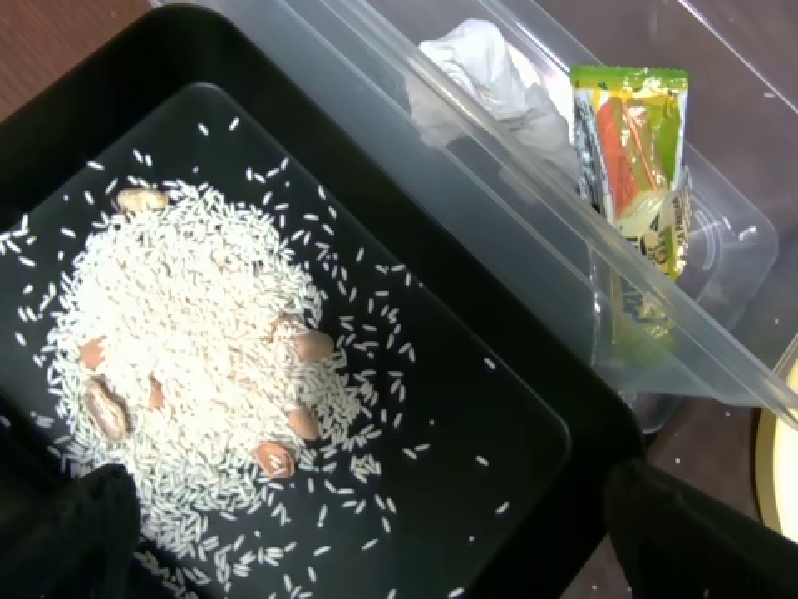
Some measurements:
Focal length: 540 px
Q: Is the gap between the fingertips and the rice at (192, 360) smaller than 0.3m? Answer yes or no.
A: Yes.
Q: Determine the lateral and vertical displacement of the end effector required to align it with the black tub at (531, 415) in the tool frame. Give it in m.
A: 0.075 to the right / 0.084 down
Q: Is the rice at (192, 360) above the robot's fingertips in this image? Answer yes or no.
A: Yes.
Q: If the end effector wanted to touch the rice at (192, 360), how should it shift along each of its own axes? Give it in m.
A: 0.073 to the left / 0.048 down / 0.119 forward
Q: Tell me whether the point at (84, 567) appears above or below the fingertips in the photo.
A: Below.
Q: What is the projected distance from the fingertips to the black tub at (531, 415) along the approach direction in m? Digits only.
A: 0.129
